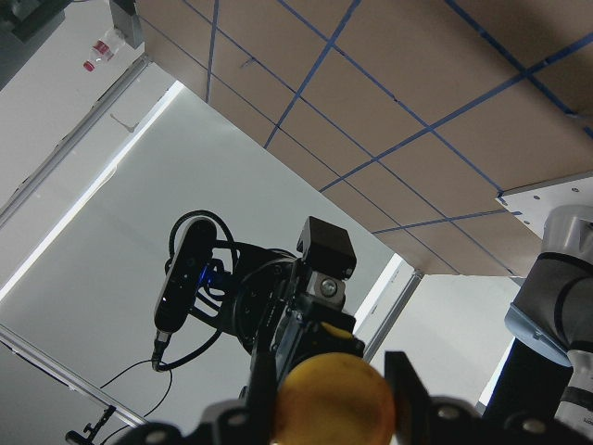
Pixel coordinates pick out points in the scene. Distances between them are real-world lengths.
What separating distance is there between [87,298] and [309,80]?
2.101 m

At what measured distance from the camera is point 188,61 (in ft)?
3.947

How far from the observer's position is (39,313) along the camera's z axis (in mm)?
2398

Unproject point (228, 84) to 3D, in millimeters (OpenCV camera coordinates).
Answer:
(-188, -379, 1172)

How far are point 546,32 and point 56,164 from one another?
1.335 m

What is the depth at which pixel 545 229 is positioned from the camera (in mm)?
745

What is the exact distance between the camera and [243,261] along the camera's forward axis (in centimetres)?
35.6

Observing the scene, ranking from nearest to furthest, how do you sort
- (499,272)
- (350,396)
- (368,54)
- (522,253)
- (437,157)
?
1. (350,396)
2. (368,54)
3. (437,157)
4. (522,253)
5. (499,272)

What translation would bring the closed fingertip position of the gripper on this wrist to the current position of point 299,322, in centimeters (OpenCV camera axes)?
(-1.1, 0.4, 11.2)

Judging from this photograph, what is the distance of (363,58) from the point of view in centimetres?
73.4

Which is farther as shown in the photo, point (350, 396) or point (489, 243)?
point (489, 243)

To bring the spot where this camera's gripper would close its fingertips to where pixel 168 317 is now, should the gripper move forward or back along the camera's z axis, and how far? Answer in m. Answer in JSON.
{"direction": "forward", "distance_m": 0.180}

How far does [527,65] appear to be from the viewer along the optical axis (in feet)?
1.784

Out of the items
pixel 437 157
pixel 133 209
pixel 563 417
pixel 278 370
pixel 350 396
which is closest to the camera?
pixel 350 396

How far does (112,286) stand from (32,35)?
5.409ft

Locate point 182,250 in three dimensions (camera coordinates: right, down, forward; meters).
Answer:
(-0.091, 0.021, 0.341)

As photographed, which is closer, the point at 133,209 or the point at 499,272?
the point at 499,272

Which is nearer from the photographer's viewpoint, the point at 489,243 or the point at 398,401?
the point at 398,401

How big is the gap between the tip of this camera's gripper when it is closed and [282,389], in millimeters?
25

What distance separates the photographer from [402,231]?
4.213ft

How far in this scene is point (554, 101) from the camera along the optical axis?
0.564 meters

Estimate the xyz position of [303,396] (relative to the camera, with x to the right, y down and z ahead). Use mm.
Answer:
(2, 55, 137)

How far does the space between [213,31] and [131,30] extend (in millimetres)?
505

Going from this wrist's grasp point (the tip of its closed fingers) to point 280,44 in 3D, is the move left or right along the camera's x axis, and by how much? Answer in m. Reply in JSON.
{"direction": "left", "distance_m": 0.047}

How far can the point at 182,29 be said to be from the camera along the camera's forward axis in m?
1.059

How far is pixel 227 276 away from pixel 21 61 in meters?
1.276

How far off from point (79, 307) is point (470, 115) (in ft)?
7.880
